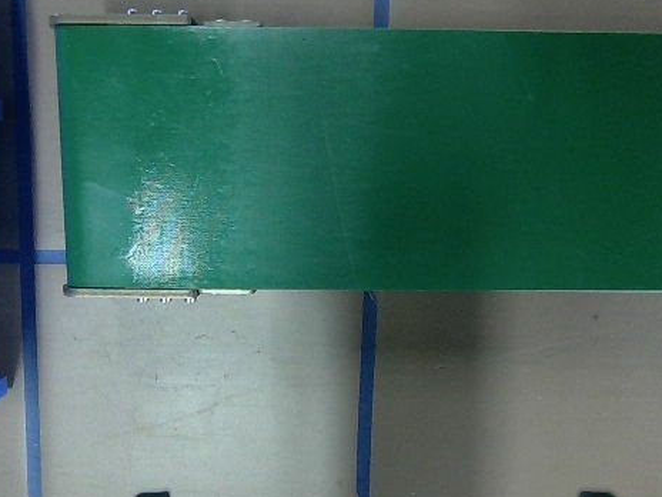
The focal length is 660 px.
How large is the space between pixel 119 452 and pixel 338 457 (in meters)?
0.16

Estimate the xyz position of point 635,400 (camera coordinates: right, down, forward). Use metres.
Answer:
(0.220, 0.110, 0.476)

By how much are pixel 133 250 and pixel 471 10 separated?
26.8 centimetres

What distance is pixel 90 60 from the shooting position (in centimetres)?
37.6

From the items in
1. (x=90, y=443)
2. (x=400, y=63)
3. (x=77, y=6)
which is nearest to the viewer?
(x=400, y=63)

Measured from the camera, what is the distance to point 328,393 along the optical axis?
1.547 feet

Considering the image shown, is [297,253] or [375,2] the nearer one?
[297,253]

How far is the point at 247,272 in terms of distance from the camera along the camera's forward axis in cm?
39.1

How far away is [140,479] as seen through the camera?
476 mm

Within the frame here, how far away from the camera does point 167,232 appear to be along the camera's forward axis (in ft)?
1.27

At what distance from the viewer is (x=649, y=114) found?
0.39 m

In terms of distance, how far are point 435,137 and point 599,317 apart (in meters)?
0.19

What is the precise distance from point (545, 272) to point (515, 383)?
0.12 meters

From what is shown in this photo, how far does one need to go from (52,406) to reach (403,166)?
0.988 feet

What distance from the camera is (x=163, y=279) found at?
15.38 inches

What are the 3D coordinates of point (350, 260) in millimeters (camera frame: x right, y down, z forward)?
(11, 7, 391)

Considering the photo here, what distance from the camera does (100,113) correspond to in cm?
38.0

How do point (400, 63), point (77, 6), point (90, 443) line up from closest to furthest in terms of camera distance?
1. point (400, 63)
2. point (77, 6)
3. point (90, 443)

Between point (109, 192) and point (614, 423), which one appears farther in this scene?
point (614, 423)

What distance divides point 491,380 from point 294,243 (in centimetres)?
18.7

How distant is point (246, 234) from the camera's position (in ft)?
1.27

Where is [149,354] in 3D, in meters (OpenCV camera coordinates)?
(-0.129, 0.075, 0.466)

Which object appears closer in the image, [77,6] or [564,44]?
[564,44]
